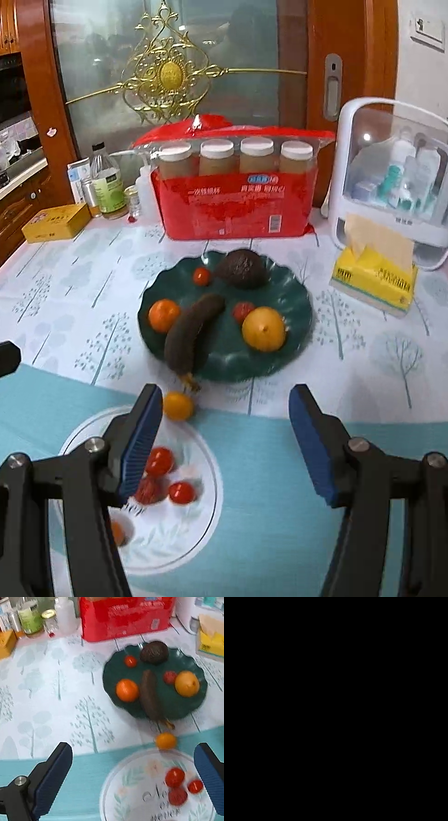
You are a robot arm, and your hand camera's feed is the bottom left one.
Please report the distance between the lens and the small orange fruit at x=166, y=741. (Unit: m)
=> It's roughly 0.298 meters from the lens.
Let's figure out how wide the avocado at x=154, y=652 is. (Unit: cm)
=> The avocado at x=154, y=652: about 6.9 centimeters.
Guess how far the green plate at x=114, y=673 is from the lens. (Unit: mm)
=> 402 millimeters from the camera.
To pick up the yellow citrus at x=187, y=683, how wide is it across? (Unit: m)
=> About 0.058 meters, judging by the image.
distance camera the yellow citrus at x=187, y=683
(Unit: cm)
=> About 35.4 centimeters from the camera.
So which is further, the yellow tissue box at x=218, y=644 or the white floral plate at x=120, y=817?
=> The more distant is the yellow tissue box.
